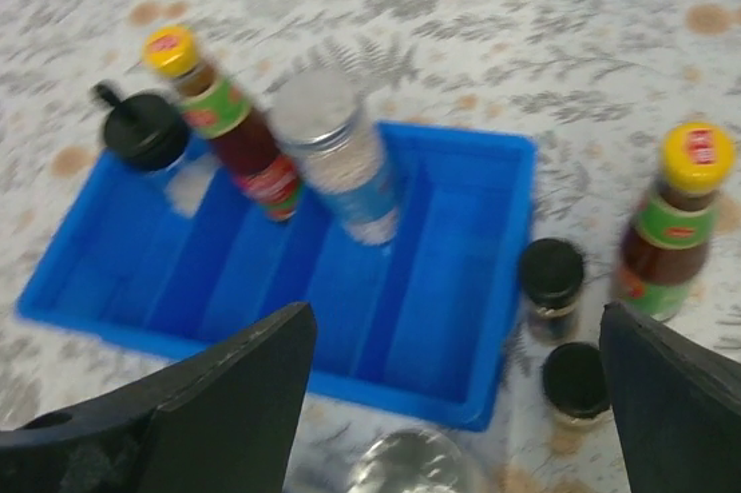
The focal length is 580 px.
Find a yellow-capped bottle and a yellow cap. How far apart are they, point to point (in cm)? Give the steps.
Yellow-capped bottle: pixel (666, 239), depth: about 30.6 cm
Yellow cap: pixel (698, 151), depth: about 26.2 cm
Difference in the image plane: about 4.0 cm
Depth difference = 30.6 - 26.2 = 4.4 cm
Straight-line distance = sqrt(difference in the image plane^2 + depth difference^2) = sqrt(4.0^2 + 4.4^2) = 5.9 cm
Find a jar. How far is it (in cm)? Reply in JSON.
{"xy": [324, 128], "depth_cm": 34.6}
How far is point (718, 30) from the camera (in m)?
0.527
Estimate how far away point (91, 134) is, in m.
0.596
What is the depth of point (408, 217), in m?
0.444
